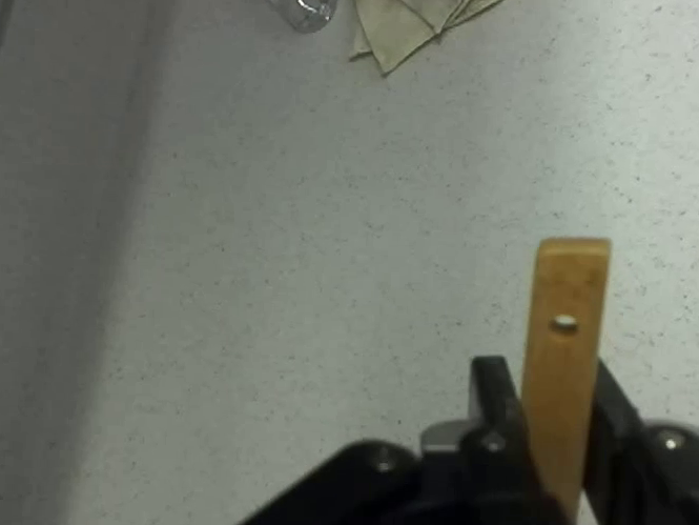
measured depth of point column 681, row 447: 0.121 meters
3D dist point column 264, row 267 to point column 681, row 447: 0.359 meters
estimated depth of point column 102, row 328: 0.516 meters
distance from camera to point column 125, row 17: 0.613 meters
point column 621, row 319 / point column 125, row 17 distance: 0.454 meters
